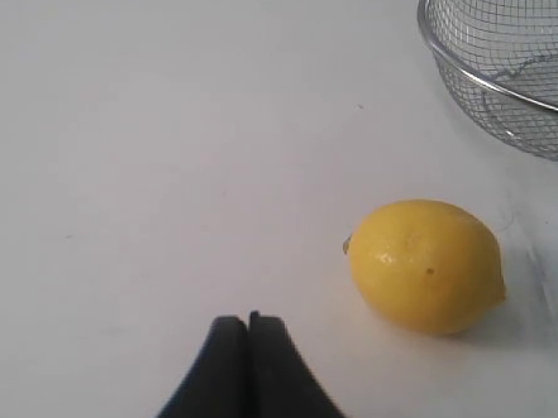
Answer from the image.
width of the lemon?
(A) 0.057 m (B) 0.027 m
A
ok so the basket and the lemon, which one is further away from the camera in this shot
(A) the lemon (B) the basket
B
